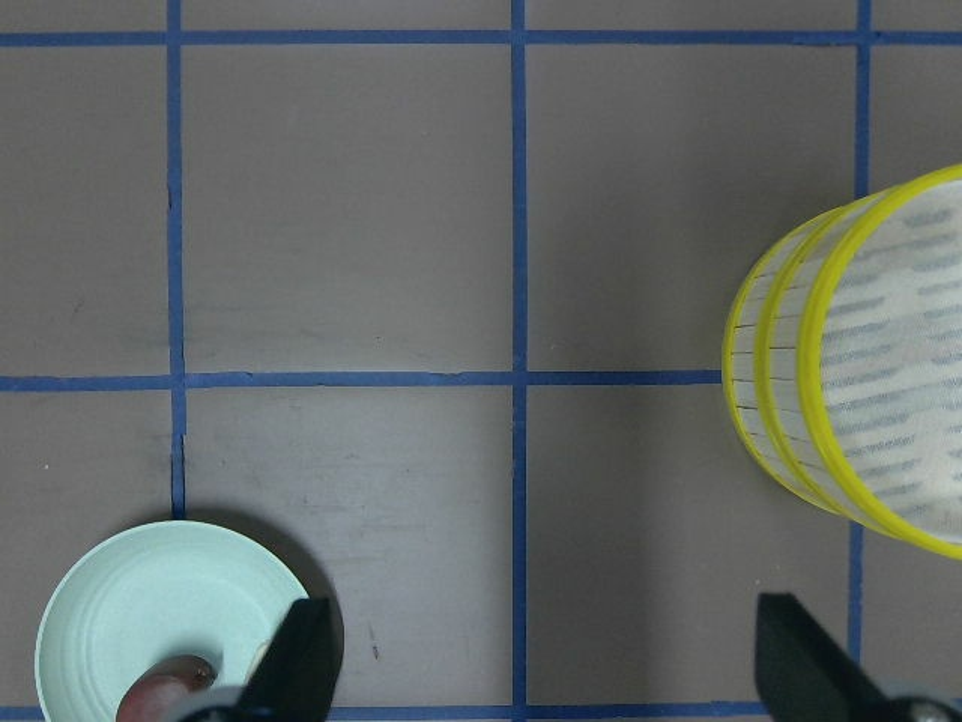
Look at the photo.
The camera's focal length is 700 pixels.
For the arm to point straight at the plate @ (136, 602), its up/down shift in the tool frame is 14.5 cm down.
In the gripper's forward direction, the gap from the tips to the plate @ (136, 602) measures 31.7 cm.
